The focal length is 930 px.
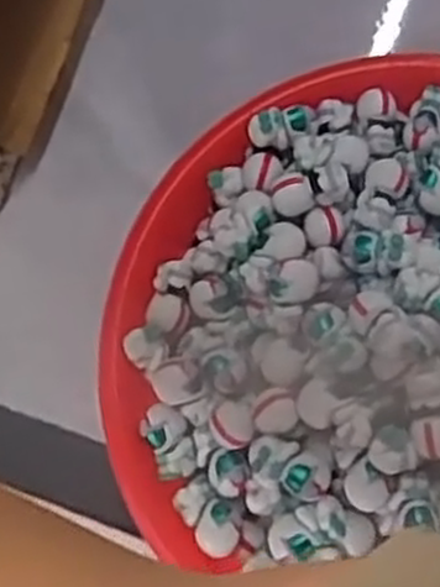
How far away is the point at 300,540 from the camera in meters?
0.287

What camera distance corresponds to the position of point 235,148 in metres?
0.317

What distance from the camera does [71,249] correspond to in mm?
348

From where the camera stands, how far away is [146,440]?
12.01 inches

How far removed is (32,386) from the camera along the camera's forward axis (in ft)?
1.119

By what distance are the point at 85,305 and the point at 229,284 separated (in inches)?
2.53

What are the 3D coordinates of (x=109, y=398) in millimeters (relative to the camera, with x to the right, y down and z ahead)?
(-36, 34, 314)

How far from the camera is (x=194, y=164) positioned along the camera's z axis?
31.8 cm

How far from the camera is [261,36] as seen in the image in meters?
0.362

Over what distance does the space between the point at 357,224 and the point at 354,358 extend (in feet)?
0.148

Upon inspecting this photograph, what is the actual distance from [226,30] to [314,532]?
0.634 feet

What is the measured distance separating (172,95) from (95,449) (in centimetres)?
13.5

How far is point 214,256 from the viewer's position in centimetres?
31.0

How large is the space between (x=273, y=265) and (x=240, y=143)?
5.0 centimetres

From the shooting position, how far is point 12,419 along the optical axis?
0.340m

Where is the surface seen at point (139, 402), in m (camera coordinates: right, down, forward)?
(-0.026, 0.034, 0.311)

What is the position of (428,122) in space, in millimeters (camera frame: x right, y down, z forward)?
(71, -58, 306)
